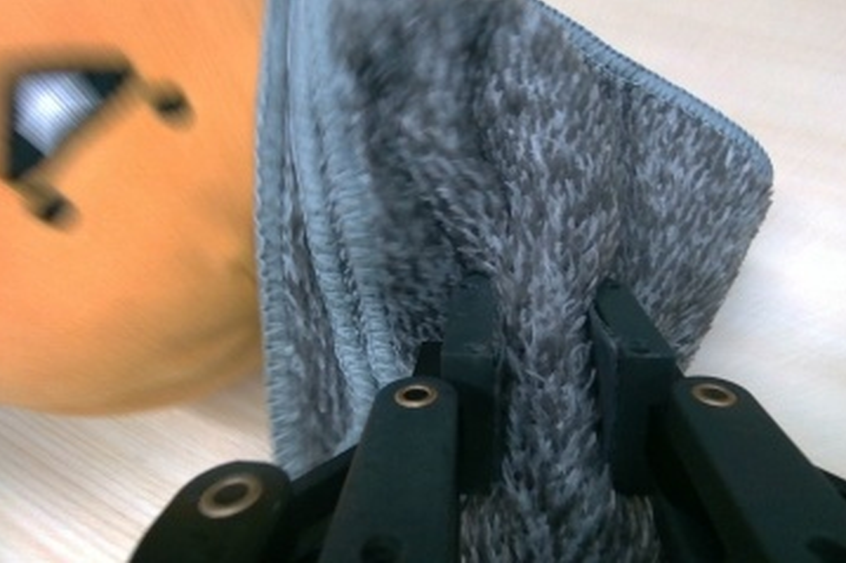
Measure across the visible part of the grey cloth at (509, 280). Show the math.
Actual size ≈ 9.8 cm
Edge pixels: (260, 280), (731, 280)
Apparent size = 731 − 260 = 471 px
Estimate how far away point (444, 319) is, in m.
0.093
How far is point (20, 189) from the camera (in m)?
0.104
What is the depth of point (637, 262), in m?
0.109
